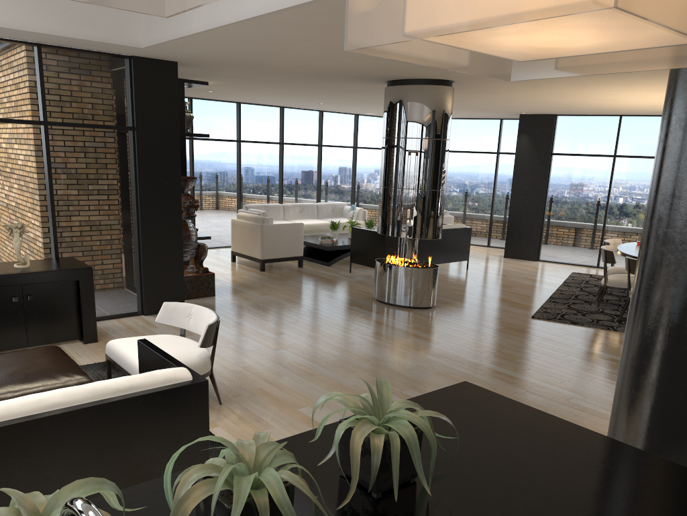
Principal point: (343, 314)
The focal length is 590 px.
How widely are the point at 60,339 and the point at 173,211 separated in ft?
6.27

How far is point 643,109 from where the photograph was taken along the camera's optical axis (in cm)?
927

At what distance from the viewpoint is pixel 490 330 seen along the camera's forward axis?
6.71m

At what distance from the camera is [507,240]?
11.8 meters

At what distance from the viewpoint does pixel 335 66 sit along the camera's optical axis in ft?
20.3

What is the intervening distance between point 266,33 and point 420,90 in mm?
2726

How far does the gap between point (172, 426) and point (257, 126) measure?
9.75m

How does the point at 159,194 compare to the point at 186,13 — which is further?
the point at 159,194

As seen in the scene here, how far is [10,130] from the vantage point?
557 cm

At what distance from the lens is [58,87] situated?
5.74m

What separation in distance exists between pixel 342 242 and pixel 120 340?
6.55 metres

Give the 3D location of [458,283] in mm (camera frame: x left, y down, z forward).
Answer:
(-1784, -479, 9183)

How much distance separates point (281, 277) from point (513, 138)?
6.54 m

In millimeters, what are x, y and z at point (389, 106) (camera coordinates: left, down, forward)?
(-556, -2516, 7164)

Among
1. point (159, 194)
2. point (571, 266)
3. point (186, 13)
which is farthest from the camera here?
point (571, 266)

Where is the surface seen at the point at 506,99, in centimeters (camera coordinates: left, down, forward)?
(-238, -314, 864)

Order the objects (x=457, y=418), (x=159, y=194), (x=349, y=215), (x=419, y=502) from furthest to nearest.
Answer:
(x=349, y=215) > (x=159, y=194) > (x=457, y=418) > (x=419, y=502)

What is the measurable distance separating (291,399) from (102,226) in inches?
125

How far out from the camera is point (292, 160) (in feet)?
40.3

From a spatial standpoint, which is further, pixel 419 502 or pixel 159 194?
pixel 159 194

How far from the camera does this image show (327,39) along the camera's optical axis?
474cm

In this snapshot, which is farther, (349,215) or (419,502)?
(349,215)

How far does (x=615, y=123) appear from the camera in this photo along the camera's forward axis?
34.6 ft
